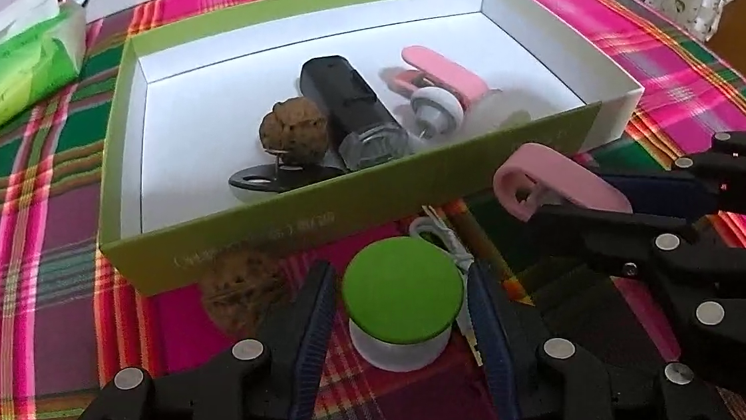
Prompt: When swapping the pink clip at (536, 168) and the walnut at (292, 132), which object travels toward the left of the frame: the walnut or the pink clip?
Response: the pink clip

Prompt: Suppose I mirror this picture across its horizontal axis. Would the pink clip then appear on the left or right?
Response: right

